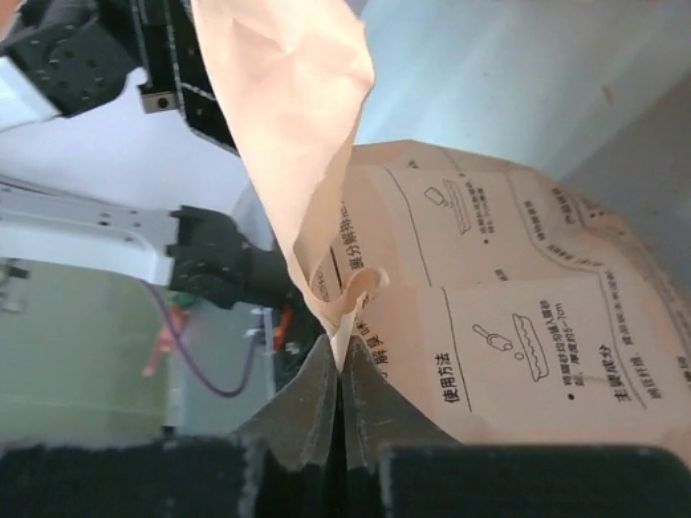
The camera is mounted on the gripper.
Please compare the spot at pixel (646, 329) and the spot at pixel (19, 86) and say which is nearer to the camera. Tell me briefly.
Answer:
The spot at pixel (646, 329), I think.
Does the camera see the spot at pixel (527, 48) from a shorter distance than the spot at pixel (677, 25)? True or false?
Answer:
False
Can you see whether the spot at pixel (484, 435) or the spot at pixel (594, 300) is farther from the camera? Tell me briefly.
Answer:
The more distant is the spot at pixel (594, 300).
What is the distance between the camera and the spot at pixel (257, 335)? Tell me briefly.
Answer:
26.9 in from the camera.
